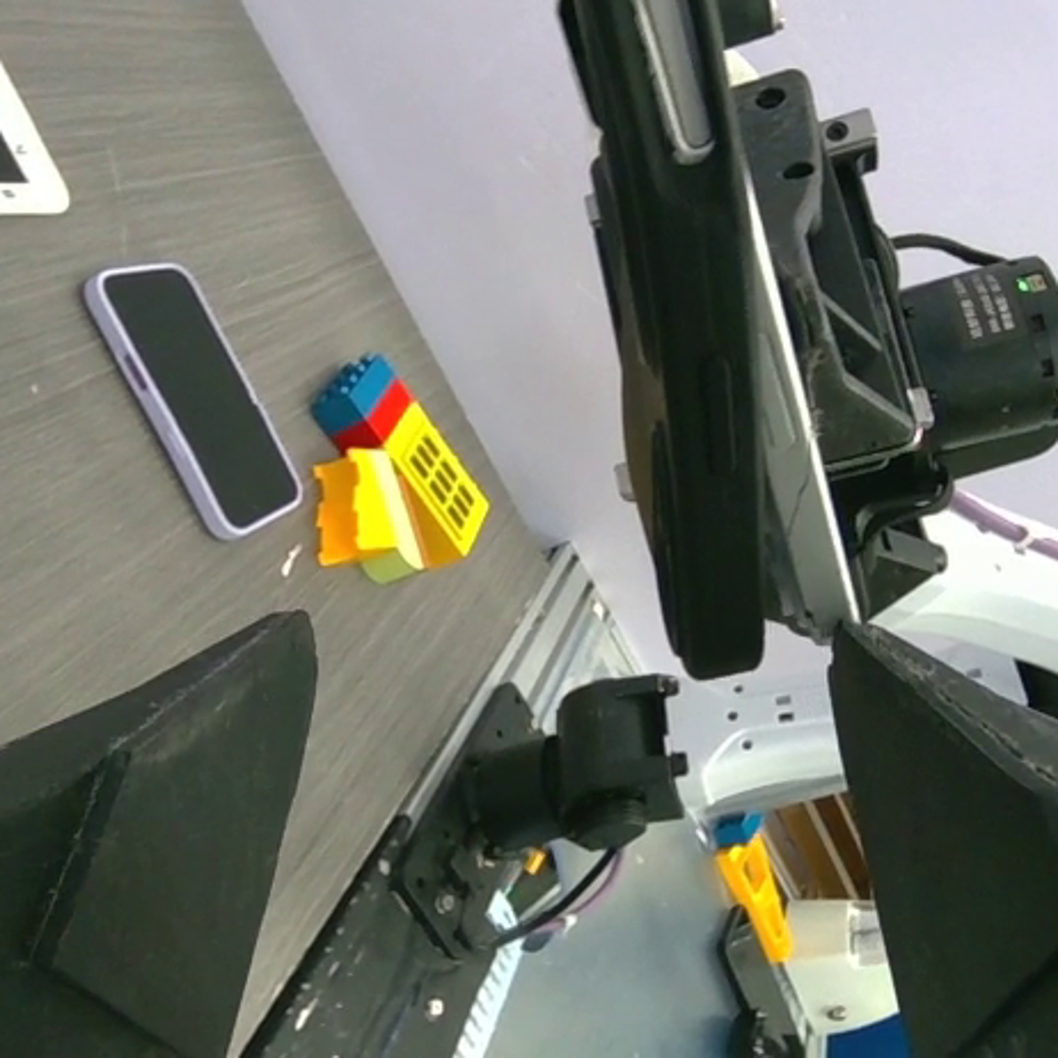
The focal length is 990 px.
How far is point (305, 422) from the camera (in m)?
0.625
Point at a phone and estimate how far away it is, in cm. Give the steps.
Position in the image: (170, 349)
Edge pixels: (127, 266), (264, 525)
Span in the image = sqrt((264 - 127)^2 + (525 - 266)^2) = 293 px
True span ≈ 15.3 cm
Distance from the camera = focal length * true span / span in the image = 990 * 15.3 / 293 = 51.7 cm
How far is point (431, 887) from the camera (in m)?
0.559
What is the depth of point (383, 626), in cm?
62.4
